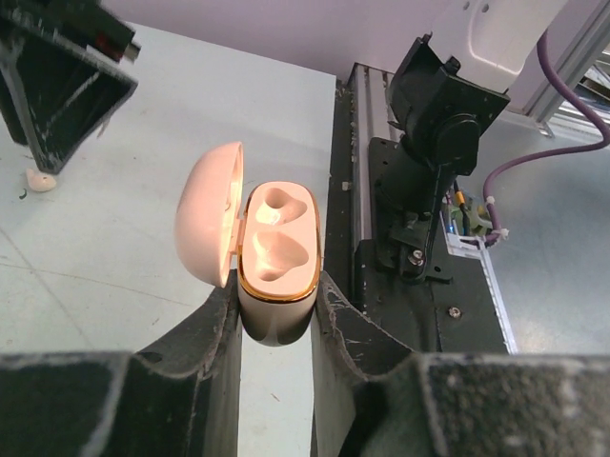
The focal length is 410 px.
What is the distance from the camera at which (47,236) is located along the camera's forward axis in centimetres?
29.8

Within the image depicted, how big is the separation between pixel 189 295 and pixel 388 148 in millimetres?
293

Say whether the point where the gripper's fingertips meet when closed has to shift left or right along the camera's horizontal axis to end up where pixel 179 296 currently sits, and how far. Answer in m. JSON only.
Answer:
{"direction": "left", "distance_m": 0.082}

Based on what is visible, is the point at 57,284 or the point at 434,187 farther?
the point at 434,187

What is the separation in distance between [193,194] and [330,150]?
377mm

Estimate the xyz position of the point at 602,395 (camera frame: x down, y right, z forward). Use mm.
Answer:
(14, 24, 34)

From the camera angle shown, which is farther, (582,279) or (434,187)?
(582,279)

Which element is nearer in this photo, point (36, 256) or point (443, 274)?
point (36, 256)

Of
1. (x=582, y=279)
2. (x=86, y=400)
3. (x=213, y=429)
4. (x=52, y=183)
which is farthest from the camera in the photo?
(x=582, y=279)

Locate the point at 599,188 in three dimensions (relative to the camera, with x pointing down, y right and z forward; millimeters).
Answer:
(-53, 392, 556)

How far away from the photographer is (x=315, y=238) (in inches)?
4.54

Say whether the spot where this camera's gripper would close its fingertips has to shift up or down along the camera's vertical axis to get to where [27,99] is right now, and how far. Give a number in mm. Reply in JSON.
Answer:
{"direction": "up", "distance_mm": 85}

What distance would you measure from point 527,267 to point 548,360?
42.3 centimetres

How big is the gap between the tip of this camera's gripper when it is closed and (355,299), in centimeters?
19.9

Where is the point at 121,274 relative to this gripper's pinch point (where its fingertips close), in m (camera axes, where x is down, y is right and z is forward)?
(0.016, -0.125, 0.143)

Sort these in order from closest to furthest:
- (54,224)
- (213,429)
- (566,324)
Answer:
(213,429) < (54,224) < (566,324)

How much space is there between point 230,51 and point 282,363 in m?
0.466

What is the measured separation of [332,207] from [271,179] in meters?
0.067

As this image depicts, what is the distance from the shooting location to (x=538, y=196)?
505 millimetres

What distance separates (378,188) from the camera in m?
0.407

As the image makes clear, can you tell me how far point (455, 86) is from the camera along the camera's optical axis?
297 mm

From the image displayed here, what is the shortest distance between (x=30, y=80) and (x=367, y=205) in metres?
0.292

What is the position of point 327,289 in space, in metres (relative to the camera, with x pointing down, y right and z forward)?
(0.018, 0.006, 0.121)

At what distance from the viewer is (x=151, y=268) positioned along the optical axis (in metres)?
0.302

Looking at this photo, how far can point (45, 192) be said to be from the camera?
326 mm

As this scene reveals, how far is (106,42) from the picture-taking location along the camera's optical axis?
8.42 inches

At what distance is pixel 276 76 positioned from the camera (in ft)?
1.839
